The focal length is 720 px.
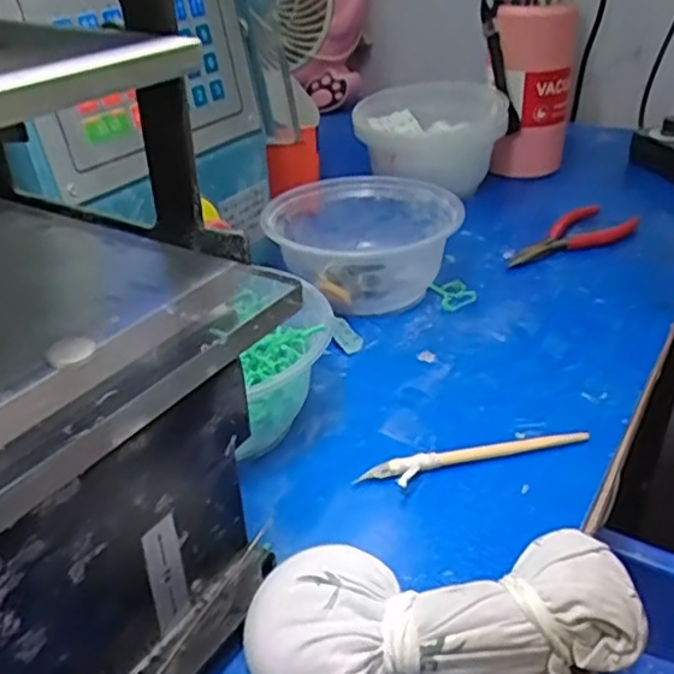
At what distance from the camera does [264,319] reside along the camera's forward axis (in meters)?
0.20

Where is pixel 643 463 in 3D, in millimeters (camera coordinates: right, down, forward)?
(404, 167, 946)

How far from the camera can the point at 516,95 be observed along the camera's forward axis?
0.64 m

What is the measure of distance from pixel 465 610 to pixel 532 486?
0.11 meters

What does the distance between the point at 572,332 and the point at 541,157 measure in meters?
0.27

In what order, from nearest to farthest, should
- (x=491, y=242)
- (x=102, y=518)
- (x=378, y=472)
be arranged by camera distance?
(x=102, y=518) → (x=378, y=472) → (x=491, y=242)

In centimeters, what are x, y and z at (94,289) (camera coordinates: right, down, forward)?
(-7.0, -1.4, 20.7)

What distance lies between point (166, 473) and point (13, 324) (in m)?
0.07

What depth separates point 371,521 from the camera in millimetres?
326

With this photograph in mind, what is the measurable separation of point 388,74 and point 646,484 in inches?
25.05

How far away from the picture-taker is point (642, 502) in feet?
3.12

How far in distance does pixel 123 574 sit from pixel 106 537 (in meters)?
0.03

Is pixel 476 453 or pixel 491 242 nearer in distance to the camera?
pixel 476 453

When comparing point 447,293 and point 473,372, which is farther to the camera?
point 447,293

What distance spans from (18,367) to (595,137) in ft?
2.31

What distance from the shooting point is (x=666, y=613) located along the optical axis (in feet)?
1.30

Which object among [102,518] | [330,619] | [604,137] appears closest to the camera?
[102,518]

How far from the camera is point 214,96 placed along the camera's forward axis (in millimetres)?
441

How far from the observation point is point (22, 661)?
0.21 m

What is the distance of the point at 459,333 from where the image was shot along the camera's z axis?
18.22 inches

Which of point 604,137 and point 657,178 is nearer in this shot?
point 657,178

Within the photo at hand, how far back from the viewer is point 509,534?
318 millimetres

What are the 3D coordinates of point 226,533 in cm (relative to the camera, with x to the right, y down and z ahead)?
(-4.3, 7.7, 28.1)
